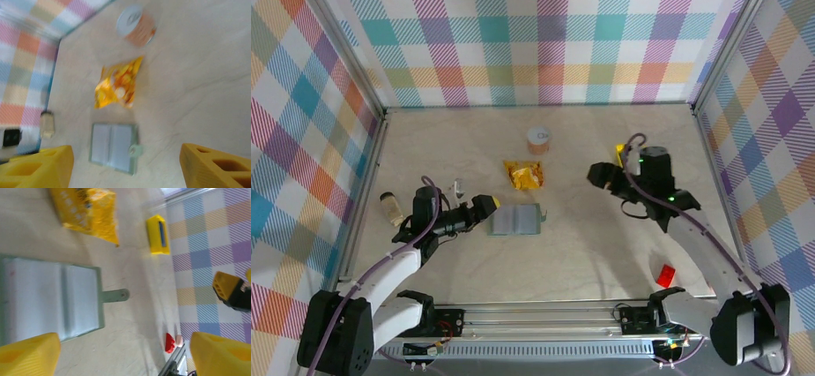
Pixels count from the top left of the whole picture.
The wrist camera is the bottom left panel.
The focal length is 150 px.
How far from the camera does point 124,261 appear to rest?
0.36m

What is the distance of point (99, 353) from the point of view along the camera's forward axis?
0.25 meters

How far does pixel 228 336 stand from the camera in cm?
67.7

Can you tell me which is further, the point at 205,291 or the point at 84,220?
the point at 205,291

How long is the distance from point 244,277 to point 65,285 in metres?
0.75

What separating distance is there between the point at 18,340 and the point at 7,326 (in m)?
0.02

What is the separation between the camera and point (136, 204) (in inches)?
18.24

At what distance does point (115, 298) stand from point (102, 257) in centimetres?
8.2

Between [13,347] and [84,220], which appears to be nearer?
[13,347]

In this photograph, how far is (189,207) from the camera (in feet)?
2.58

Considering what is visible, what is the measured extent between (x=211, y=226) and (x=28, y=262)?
81.0cm

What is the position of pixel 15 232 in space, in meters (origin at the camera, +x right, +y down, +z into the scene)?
(-0.117, -0.054, 0.164)

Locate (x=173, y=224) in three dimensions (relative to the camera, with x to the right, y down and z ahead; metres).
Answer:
(0.269, -0.311, 0.826)

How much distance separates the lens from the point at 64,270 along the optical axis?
0.20m

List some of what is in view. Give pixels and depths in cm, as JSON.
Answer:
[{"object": "yellow tray", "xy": [152, 235], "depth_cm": 50.0}]

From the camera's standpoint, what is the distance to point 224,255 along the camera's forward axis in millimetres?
697

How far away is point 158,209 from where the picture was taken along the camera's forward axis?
0.66 m

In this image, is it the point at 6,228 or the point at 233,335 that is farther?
the point at 233,335
